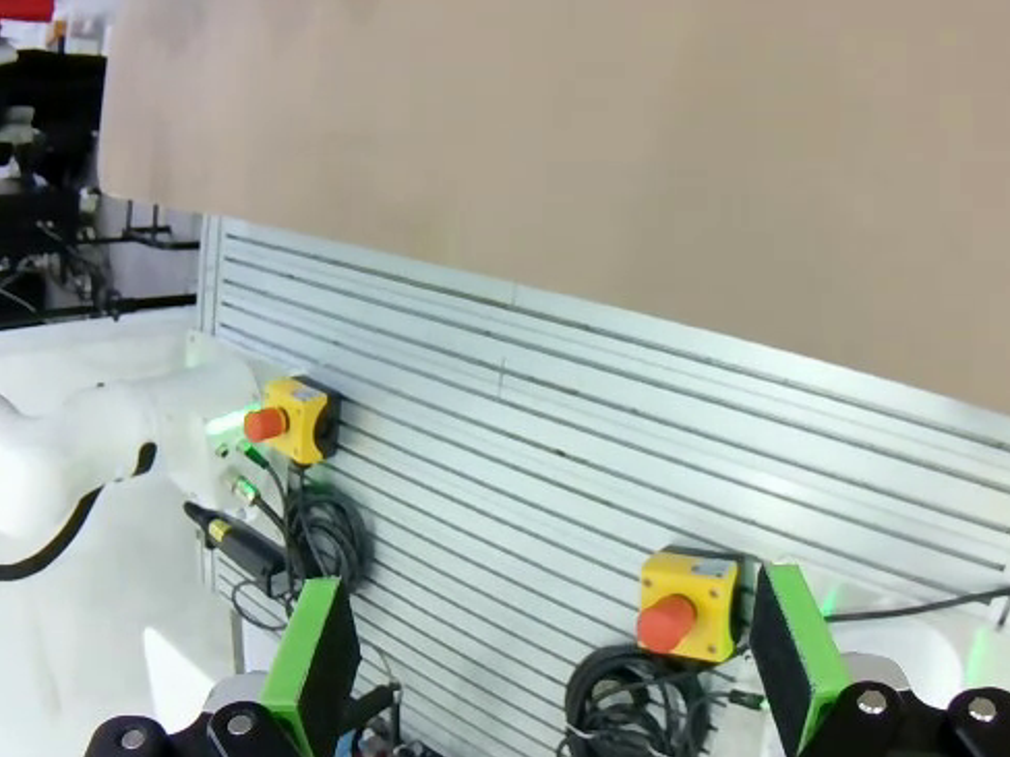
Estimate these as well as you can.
Relative to the camera, the red button at pixel 669,619 sits at a depth of 546 millimeters.
Edge to edge, the red button at pixel 669,619 spans 41 millimeters.
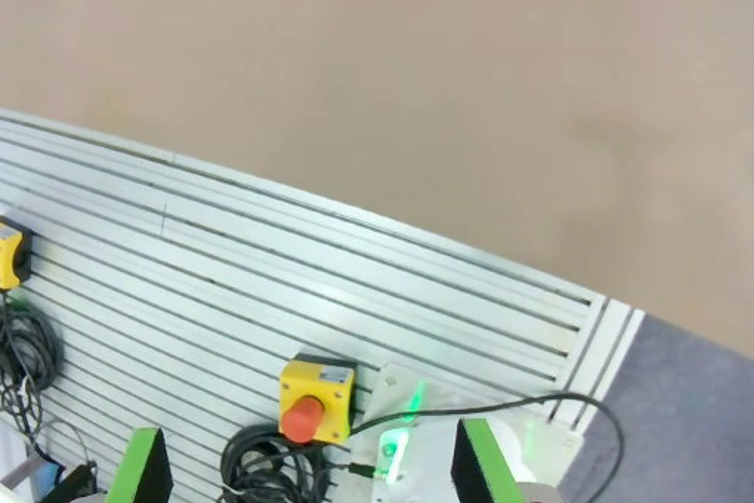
Relative to the camera, the red button at pixel 300,420 sits at a depth of 520 millimeters.
